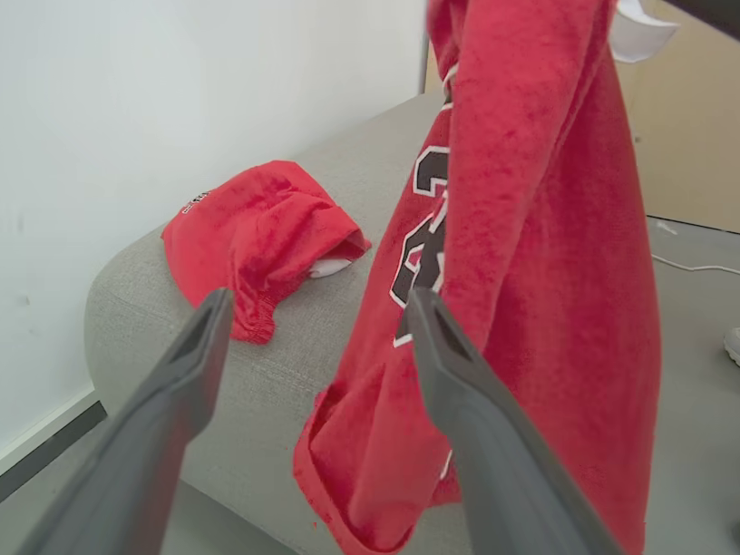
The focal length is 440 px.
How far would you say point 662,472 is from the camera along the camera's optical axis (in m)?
0.70

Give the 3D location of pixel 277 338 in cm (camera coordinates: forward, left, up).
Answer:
(38.4, 8.1, -5.4)

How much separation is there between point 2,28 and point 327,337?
48.4cm

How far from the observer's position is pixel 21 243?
493mm

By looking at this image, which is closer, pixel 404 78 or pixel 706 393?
pixel 706 393

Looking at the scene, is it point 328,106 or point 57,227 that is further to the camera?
point 328,106

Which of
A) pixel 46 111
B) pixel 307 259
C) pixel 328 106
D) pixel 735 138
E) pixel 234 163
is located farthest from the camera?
pixel 735 138

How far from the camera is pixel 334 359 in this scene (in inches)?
14.50

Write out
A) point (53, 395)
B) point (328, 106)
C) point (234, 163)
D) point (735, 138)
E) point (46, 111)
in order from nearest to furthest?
point (46, 111) → point (53, 395) → point (234, 163) → point (328, 106) → point (735, 138)

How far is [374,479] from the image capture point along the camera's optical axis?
0.22 m

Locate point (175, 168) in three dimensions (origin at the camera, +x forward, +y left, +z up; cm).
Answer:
(68.6, 31.5, 18.0)

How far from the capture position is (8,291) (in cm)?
49.3

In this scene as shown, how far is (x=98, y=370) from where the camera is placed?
46.8cm

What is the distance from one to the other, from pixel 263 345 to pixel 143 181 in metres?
0.42

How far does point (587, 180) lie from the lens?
20.6cm

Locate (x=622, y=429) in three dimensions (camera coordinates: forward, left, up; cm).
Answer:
(22.0, -12.2, -7.3)

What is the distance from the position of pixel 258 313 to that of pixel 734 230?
5.324 ft

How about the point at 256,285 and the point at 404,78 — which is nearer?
the point at 256,285

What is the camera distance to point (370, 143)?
30.93 inches

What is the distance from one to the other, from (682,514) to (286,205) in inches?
27.72

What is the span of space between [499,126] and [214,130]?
68.9cm

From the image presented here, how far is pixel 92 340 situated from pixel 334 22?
2.821 ft

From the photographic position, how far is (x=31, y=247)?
0.51 metres
